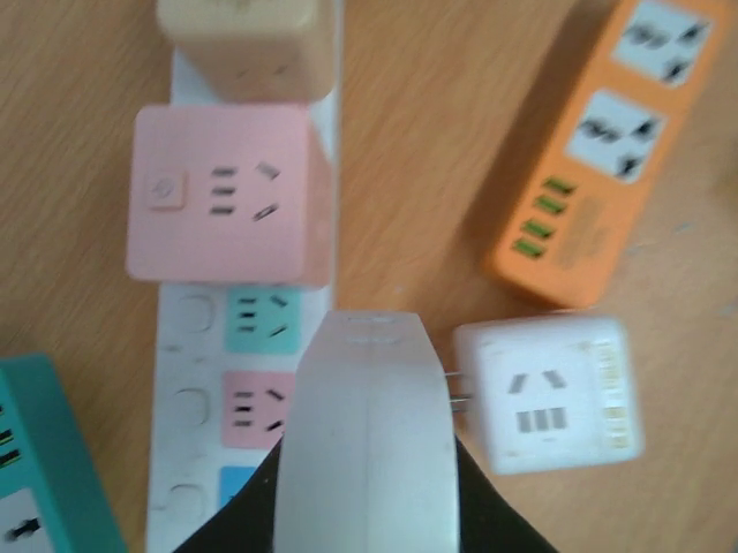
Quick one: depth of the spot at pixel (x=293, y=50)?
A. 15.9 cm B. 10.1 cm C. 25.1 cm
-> A
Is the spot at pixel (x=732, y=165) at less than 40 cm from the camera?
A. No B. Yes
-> B
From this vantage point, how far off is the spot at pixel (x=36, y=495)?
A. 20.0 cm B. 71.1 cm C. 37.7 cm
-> A
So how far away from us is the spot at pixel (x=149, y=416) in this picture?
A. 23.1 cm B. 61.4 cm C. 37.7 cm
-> A
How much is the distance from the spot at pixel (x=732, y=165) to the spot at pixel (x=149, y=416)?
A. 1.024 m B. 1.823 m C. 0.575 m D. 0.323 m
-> D
